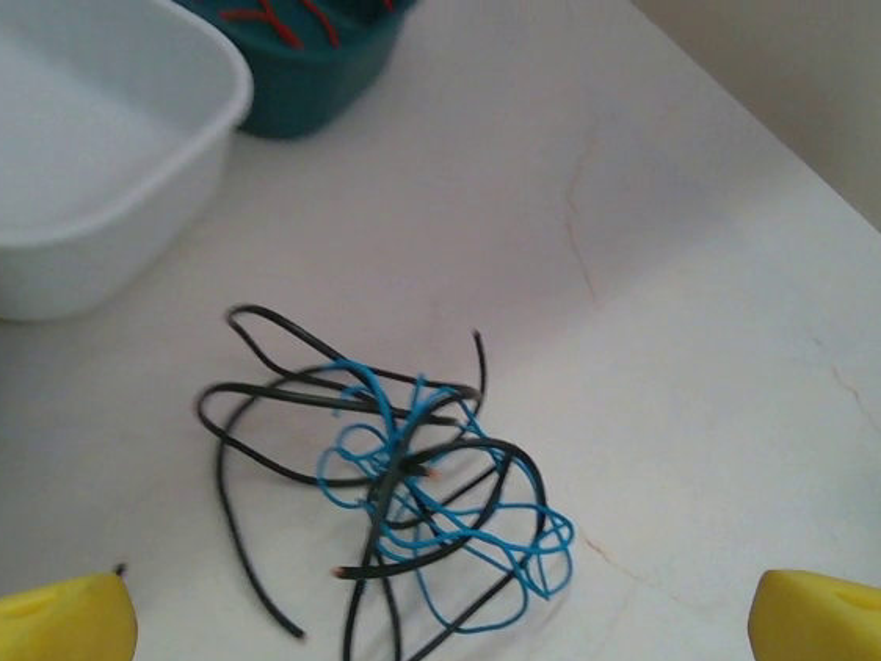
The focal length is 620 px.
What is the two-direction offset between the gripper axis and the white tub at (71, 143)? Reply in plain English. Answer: Slide 0.179 meters to the left and 0.045 meters up.
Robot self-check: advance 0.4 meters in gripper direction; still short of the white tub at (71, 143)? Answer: No
